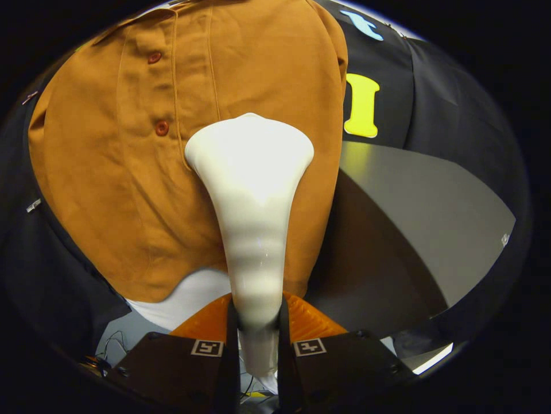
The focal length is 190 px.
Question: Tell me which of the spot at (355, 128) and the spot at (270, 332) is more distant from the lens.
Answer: Between the spot at (355, 128) and the spot at (270, 332), the greater distance from the camera belongs to the spot at (355, 128).

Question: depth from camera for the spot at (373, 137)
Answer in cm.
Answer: In this image, the depth of the spot at (373, 137) is roughly 69.7 cm.

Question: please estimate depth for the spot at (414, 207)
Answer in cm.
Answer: Seen from the camera, the spot at (414, 207) lies at a depth of 12.8 cm.

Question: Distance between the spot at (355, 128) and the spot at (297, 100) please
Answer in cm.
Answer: Straight-line distance, the spot at (355, 128) to the spot at (297, 100): 65.2 cm.

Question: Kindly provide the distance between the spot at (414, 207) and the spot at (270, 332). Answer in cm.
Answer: The real-world distance between the spot at (414, 207) and the spot at (270, 332) is approximately 15.8 cm.

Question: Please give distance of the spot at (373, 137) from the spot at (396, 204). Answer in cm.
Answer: The spot at (396, 204) lies at a distance from the spot at (373, 137) of about 74.4 cm.

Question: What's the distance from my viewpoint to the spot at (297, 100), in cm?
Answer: The camera sees the spot at (297, 100) at a depth of 13.5 cm.

